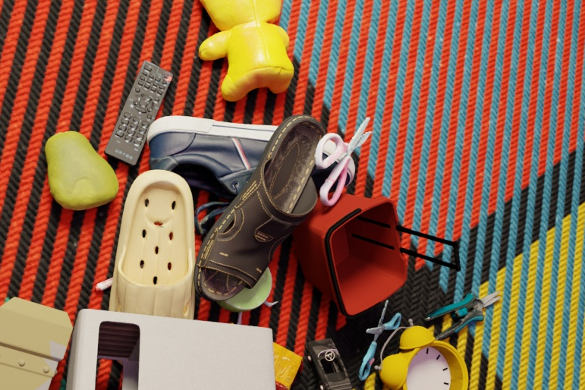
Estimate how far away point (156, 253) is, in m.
0.839
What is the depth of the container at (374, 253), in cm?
91.7
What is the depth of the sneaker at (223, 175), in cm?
95.0
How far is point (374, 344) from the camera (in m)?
0.989
